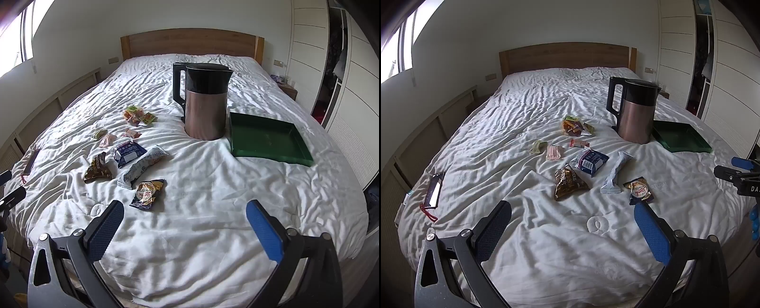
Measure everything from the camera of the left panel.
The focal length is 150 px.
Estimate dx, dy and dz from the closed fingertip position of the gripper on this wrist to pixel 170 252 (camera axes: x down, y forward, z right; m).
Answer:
(0.130, 0.091, -0.025)

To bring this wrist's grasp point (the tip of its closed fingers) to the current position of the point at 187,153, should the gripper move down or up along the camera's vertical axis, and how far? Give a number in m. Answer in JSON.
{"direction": "up", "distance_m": 0.049}

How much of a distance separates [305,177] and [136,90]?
950mm

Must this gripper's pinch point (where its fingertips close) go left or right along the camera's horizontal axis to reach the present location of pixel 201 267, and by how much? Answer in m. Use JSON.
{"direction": "right", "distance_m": 0.027}

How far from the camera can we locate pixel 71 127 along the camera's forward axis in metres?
0.53

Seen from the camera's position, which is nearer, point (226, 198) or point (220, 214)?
point (220, 214)

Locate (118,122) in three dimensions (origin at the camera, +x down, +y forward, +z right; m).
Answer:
(-0.147, 0.531, -0.266)

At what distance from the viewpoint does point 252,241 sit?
224 millimetres

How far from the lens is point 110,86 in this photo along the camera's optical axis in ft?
3.02

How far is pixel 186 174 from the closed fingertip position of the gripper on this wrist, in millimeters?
223

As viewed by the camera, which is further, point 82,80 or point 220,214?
point 82,80

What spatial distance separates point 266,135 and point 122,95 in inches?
31.37

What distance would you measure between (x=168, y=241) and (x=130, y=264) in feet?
0.28

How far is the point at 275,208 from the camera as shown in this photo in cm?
26.8

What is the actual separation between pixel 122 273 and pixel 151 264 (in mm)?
64

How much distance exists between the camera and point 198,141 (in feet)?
1.51

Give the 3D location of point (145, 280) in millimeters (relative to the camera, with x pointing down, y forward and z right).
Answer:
(213, 181, -69)

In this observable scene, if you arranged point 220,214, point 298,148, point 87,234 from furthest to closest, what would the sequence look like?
point 298,148 → point 220,214 → point 87,234

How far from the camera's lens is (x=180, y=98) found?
1.655ft

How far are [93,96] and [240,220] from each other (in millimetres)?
1093

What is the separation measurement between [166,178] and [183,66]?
1.136ft

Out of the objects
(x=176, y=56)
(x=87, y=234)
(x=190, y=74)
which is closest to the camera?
(x=87, y=234)

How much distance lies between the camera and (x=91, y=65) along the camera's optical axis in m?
1.44

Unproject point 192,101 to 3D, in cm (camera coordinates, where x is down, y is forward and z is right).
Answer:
(-17.3, 41.3, 2.4)

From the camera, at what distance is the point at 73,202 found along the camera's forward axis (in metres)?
0.29

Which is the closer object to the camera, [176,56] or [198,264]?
[198,264]

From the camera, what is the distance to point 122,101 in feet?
2.30
